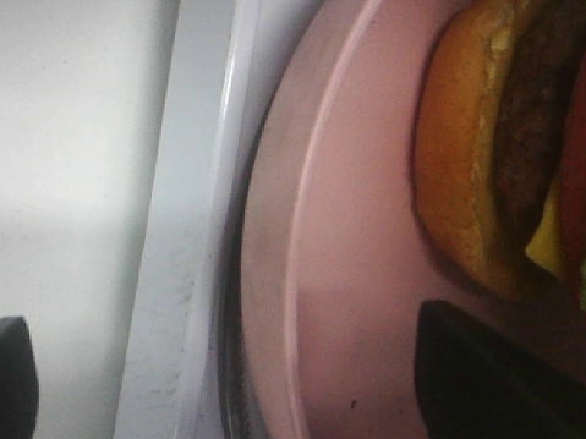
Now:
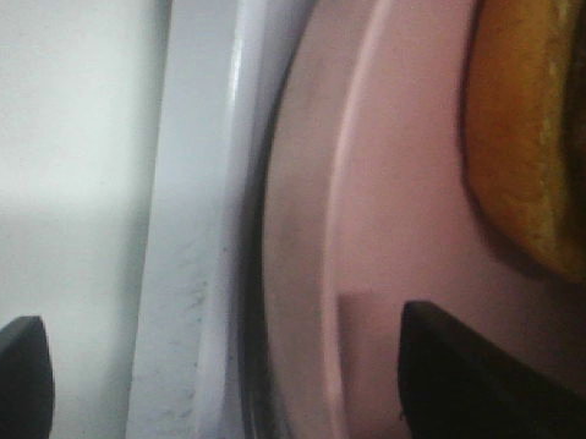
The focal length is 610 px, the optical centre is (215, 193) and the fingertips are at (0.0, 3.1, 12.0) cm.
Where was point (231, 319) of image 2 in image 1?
[213, 314]
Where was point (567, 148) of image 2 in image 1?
[495, 186]
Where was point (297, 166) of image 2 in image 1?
[270, 192]
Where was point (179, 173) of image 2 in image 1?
[173, 190]
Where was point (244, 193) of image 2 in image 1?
[227, 210]
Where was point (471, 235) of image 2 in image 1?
[418, 253]
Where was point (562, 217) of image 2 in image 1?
[490, 242]
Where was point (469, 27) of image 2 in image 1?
[418, 80]
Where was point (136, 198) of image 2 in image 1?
[135, 210]
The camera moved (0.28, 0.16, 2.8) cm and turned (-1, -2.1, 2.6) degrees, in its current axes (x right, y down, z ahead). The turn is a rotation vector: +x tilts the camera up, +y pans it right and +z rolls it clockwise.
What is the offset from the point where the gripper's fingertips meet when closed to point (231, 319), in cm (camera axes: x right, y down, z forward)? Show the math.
Match in image 1: (213, 314)
Lens distortion: small
With the camera's turn undone = (213, 314) rotated by (1, 2.1, -2.6) degrees = (241, 303)
Parallax in y = 303 − 319 = -16 px
Pixels from centre = 303 − 193 = 110 px
Depth = (focal length × move down − pixels from centre × move ahead) / parallax = (610 × 0.16 − 110 × 2.8) / (-16) = (97.6 − 308) / (-16) = -210.4 / (-16) = 13.2 cm
Right of the camera = (x − centre x) × depth / focal length = (231 − 215) × 13.2 / 610 = 0.3 cm
Down from the camera = (y − centre y) × depth / focal length = (319 − 193) × 13.2 / 610 = 2.7 cm
From the fingertips = (right, down, depth) − fingertips = (0.3, 2.7, 13.2) − (0.0, 3.1, 12.0) = (0.3, -0.4, 1.2) cm
Between the fingers? maybe
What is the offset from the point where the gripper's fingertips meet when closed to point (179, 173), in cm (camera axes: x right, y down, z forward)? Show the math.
Match in image 1: (173, 190)
Lens distortion: small
With the camera's turn undone = (173, 190) rotated by (1, 2.1, -2.6) degrees = (195, 181)
Parallax in x = 195 − 179 = 16 px
Pixels from centre = 195 − 215 = -20 px
Depth = (focal length × move right − pixels from centre × move ahead) / parallax = (610 × 0.28 − (-20) × 2.8) / 16 = (170.8 − (-56)) / 16 = 226.8 / 16 = 14.2 cm
Right of the camera = (x − centre x) × depth / focal length = (179 − 215) × 14.2 / 610 = -0.8 cm
Down from the camera = (y − centre y) × depth / focal length = (173 − 193) × 14.2 / 610 = -0.5 cm
From the fingertips = (right, down, depth) − fingertips = (-0.8, -0.5, 14.2) − (0.0, 3.1, 12.0) = (-0.8, -3.6, 2.2) cm
Between the fingers? no
